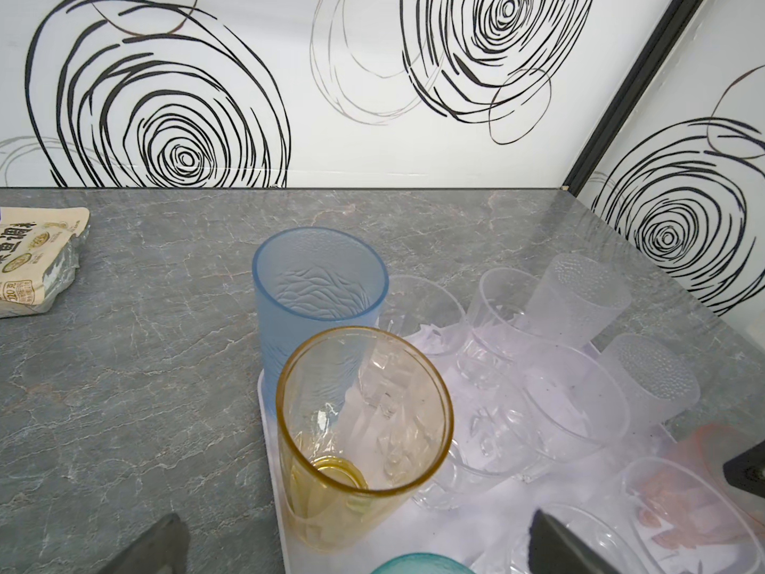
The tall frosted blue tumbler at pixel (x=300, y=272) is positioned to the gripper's left.
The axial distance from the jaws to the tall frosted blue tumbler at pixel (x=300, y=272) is 17.4 centimeters.
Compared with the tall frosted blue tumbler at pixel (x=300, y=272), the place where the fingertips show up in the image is lower.
